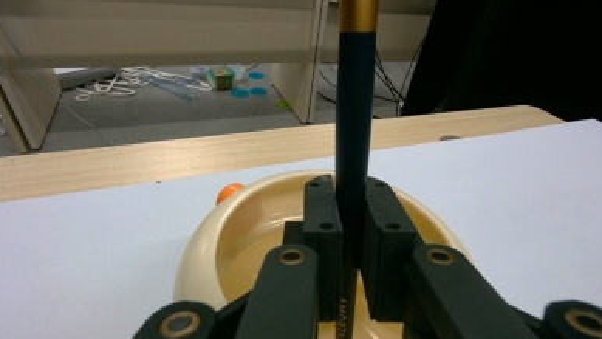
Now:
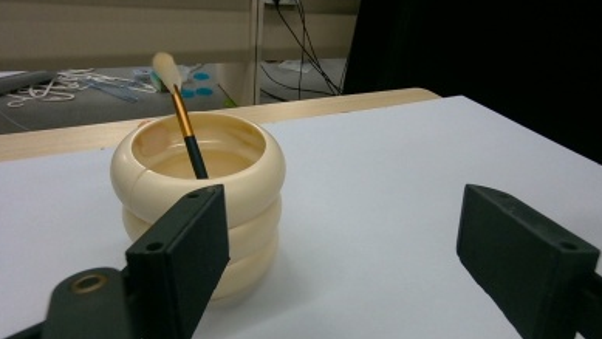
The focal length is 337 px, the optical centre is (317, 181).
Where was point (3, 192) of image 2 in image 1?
[31, 248]
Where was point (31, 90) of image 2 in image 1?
[97, 85]
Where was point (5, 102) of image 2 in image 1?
[73, 96]
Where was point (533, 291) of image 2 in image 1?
on the gripper
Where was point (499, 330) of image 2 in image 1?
out of view
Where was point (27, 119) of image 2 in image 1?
[90, 114]
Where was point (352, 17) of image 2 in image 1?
[423, 18]
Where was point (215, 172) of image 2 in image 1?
hidden
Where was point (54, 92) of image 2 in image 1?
[117, 87]
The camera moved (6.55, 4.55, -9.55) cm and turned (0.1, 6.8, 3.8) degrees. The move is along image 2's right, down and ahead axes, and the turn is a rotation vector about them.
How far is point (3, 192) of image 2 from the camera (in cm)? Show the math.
Match in image 1: (31, 248)
Lens distortion: small
With the camera's turn undone = (31, 248) rotated by (-0.1, -6.8, -3.8) degrees = (-40, 279)
Parallax in y = 279 - 192 = 87 px
Pixels from centre = 279 - 181 = 98 px
Depth = (focal length * move down - pixels from centre * move ahead) / parallax = (337 * 4.55 - 98 * (-9.55)) / 87 = (1533.35 - (-935.9)) / 87 = 2469.25 / 87 = 28.4 cm
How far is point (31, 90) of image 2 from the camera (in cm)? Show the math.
Match in image 1: (97, 85)
Lens distortion: small
With the camera's turn undone = (97, 85) rotated by (-0.1, -6.8, -3.8) degrees = (28, 94)
Parallax in y = 94 - 90 = 4 px, too small to triangulate
Depth by eye ≈ 175.0 cm
